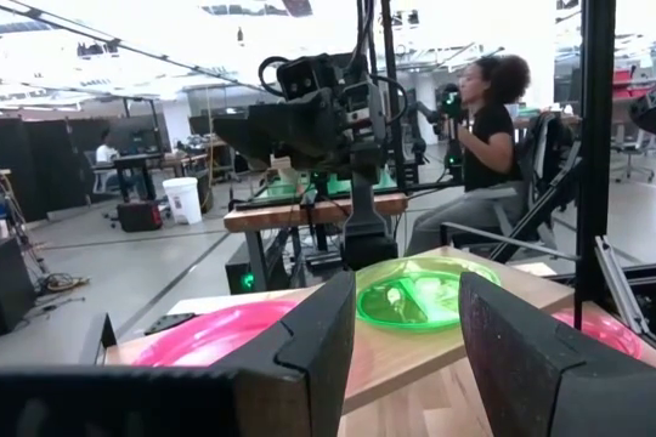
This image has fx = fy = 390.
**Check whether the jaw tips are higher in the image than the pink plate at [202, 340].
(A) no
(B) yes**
B

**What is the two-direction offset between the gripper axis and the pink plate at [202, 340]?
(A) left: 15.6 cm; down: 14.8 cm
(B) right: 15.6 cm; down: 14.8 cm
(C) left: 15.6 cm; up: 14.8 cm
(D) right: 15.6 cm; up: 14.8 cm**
A

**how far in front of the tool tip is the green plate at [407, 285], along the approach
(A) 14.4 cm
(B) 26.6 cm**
B

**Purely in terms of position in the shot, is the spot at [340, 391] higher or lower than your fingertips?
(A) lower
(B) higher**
A

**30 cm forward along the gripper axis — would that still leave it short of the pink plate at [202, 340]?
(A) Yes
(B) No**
B

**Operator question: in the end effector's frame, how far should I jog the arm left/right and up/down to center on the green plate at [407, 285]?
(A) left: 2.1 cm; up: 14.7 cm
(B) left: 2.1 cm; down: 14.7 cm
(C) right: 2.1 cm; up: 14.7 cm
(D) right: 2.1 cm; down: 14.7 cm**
D

